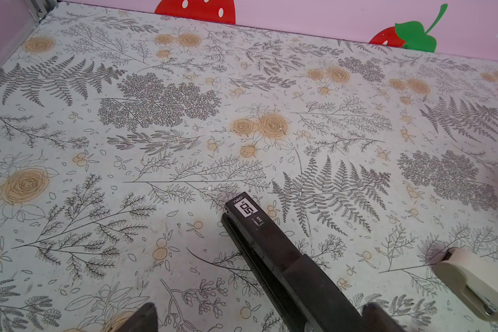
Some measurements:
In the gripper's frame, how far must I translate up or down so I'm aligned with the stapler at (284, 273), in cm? down 5 centimeters
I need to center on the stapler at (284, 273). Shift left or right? right
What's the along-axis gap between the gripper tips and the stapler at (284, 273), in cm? 7 centimeters
